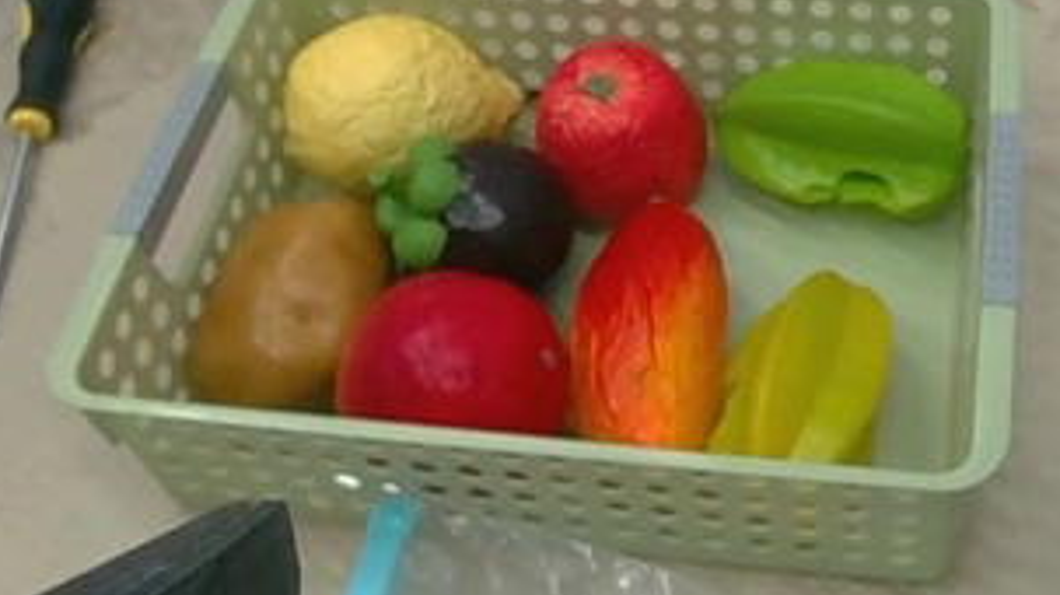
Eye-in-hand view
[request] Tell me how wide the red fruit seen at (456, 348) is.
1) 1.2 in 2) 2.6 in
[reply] 2)
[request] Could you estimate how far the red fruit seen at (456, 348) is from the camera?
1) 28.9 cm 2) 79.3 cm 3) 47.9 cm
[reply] 3)
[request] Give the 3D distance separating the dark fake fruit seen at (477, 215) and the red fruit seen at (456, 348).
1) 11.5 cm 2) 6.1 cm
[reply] 2)
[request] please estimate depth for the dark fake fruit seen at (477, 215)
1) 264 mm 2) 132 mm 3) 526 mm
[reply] 3)
